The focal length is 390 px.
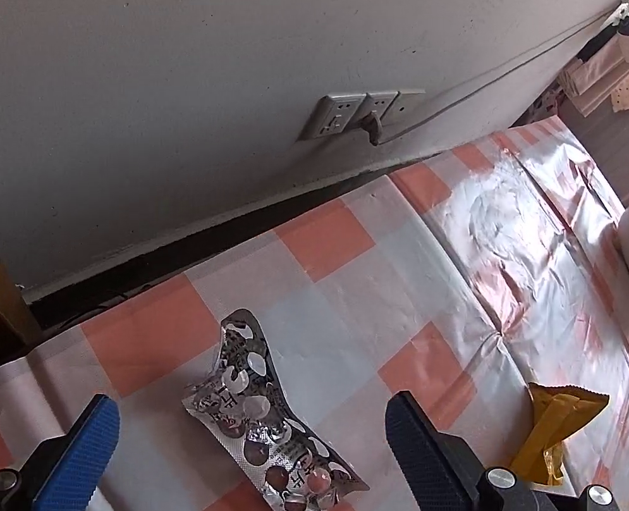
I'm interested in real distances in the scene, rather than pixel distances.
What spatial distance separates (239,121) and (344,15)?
0.177 meters

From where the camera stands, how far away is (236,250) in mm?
196

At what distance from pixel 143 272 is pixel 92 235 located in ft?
0.409

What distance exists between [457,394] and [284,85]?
1.221 feet

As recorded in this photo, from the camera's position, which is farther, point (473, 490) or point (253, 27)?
point (253, 27)

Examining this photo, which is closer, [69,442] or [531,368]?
[69,442]

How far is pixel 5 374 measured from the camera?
0.386ft

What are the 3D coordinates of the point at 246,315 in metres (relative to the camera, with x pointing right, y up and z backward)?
(-0.027, -0.024, -0.156)

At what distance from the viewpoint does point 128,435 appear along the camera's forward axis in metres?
0.131

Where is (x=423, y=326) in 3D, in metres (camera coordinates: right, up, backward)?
(0.067, -0.041, -0.226)

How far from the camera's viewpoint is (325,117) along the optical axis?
53.7cm

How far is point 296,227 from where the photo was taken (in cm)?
22.0

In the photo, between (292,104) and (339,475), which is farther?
(292,104)

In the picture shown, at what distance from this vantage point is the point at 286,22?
1.108ft

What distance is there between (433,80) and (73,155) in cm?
59.4

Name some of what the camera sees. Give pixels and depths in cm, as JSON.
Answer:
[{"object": "foil blister pack", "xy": [270, 434], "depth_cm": 15.2}, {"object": "yellow wrapper", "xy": [554, 434], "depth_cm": 19.1}, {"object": "checked worktop", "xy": [314, 250], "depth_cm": 21.8}]

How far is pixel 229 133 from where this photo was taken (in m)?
0.444

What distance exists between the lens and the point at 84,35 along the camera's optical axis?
0.216 m
